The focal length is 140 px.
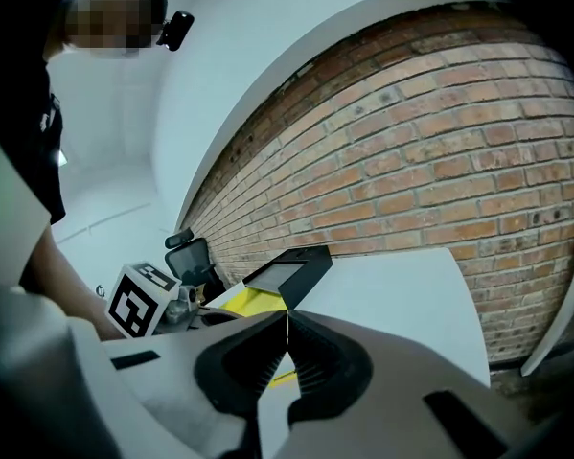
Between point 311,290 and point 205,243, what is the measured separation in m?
1.384

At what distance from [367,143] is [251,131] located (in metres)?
0.509

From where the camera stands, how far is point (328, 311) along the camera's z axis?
28.7 cm

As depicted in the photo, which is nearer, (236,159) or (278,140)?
(278,140)

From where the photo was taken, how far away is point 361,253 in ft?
1.531

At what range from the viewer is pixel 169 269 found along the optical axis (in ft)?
6.807

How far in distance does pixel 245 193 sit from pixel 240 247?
421 mm

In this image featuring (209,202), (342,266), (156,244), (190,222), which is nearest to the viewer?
(342,266)

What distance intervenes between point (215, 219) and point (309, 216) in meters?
0.896

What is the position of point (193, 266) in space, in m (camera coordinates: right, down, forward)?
(-0.979, 0.380, 1.334)

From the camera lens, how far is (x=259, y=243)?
83.6 centimetres

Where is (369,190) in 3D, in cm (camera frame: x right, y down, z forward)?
(24.5, -12.0, 39.2)

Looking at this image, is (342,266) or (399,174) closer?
(399,174)

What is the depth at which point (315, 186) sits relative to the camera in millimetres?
502

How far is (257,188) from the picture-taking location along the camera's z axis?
27.43 inches

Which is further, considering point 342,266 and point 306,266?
point 342,266

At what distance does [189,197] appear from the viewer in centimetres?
113.5

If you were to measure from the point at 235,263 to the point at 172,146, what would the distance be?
1.155 metres

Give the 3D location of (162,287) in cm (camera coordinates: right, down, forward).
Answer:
(-13.4, 6.1, 12.1)

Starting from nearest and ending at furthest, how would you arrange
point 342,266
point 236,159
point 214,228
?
1. point 342,266
2. point 236,159
3. point 214,228

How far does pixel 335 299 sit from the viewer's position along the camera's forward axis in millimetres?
316

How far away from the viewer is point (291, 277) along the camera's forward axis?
0.351 metres

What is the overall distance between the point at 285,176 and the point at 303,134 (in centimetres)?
17.6
